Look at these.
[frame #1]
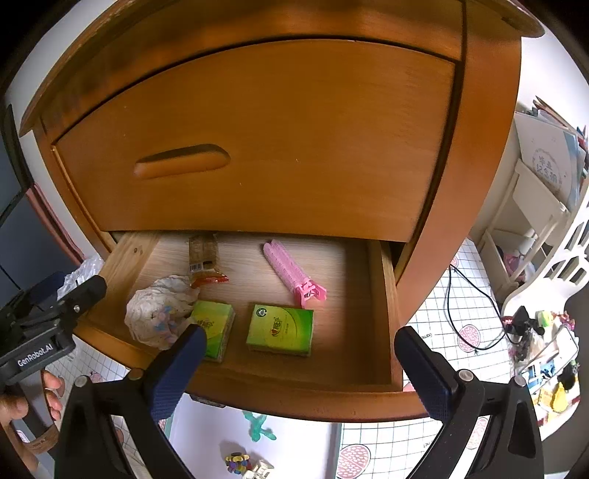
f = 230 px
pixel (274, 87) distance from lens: 10.4 centimeters
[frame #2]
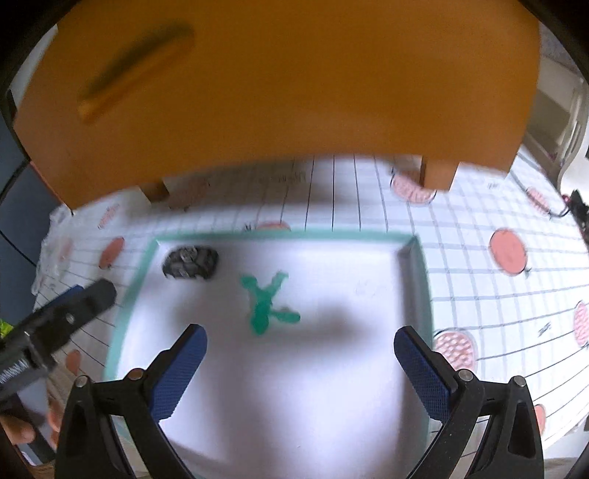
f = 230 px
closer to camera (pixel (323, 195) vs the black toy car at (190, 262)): the black toy car at (190, 262)
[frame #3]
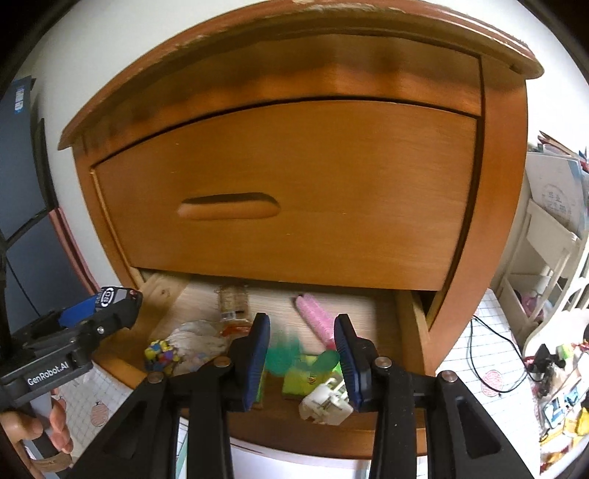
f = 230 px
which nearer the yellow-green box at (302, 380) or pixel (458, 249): pixel (458, 249)
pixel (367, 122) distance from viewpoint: 11.9 centimeters
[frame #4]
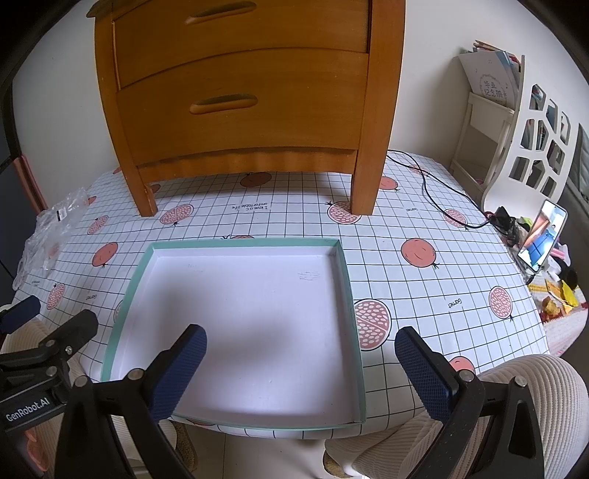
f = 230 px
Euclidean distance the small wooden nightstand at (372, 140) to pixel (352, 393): 31.5 centimeters
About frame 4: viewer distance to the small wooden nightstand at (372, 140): 28.2 centimeters
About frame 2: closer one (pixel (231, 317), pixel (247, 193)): pixel (231, 317)
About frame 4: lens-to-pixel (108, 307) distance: 24.6 centimeters
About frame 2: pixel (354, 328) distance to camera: 17.4 centimeters
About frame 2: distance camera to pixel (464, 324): 15.6 centimeters
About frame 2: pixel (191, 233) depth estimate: 24.2 centimeters
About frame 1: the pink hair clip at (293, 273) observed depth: 27.1 centimeters
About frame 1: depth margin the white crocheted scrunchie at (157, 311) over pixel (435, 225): 6.0 centimeters
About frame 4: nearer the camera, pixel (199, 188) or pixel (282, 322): pixel (282, 322)
